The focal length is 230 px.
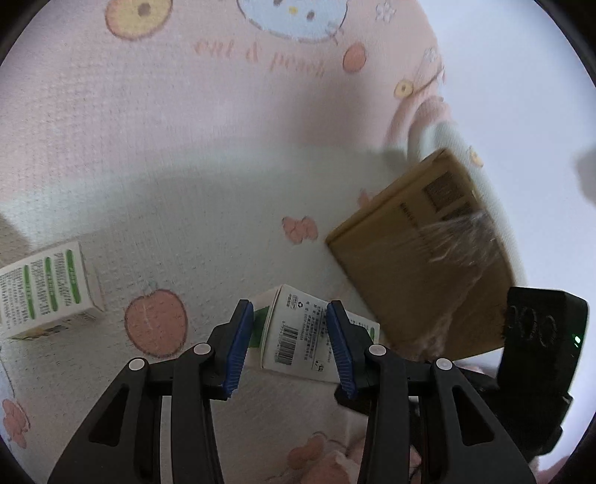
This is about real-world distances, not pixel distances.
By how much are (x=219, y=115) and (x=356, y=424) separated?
0.428 m

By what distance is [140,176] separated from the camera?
19.9 cm

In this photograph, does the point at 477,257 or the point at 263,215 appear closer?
the point at 477,257

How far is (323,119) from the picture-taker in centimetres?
36.3

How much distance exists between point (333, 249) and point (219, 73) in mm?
274

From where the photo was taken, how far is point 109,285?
149 mm

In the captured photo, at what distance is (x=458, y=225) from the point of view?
7.52 inches

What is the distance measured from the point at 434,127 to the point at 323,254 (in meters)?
0.447

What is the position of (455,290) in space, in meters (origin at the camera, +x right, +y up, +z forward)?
(0.184, -0.048, 0.212)

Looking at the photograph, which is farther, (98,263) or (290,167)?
(290,167)

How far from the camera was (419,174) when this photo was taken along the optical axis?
0.200m

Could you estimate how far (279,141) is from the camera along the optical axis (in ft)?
1.100

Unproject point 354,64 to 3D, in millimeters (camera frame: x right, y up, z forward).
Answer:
(100, 308, 284)

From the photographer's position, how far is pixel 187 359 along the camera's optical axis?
0.069 m

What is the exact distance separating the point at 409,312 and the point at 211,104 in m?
0.360

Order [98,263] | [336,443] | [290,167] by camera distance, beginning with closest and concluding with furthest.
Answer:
[98,263] → [336,443] → [290,167]

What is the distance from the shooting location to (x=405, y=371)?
0.207 ft

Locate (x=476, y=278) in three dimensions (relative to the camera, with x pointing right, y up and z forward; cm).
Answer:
(20.0, -3.3, 19.2)

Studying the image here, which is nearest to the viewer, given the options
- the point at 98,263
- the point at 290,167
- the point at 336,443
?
the point at 98,263

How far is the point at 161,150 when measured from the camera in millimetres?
214

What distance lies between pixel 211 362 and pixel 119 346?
13.7cm

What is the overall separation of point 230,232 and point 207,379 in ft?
0.643
